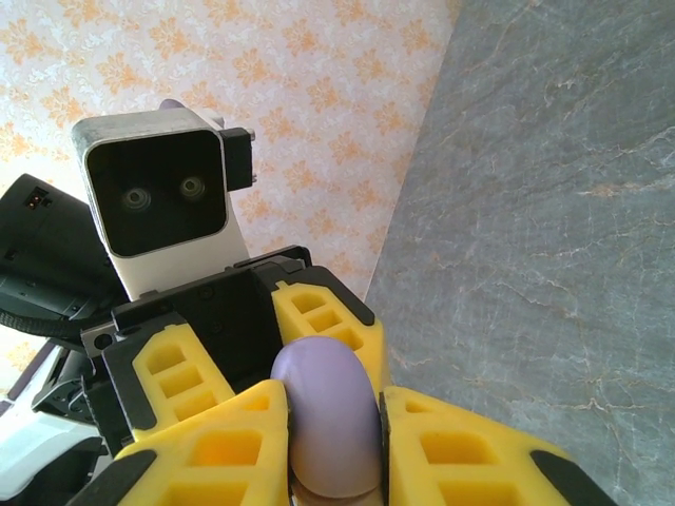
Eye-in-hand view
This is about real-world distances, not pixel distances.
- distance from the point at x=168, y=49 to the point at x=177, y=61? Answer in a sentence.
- The real-world distance between the point at x=168, y=49 and the point at x=177, y=61 is approximately 0.8 inches.
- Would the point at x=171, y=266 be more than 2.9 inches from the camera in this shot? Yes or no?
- yes
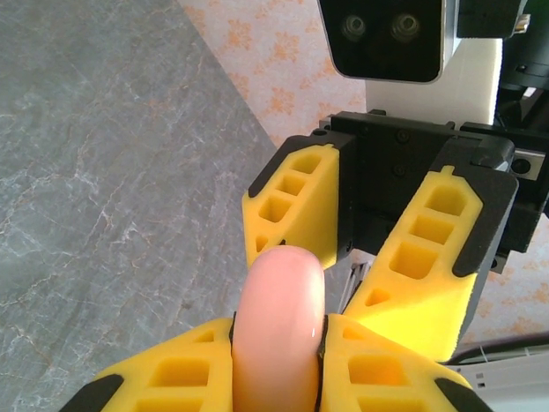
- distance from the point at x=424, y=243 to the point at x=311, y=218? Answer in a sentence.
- The real-world distance between the point at x=424, y=243 and the point at x=311, y=218 is approximately 1.7 inches.
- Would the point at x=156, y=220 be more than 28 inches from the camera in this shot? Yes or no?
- no
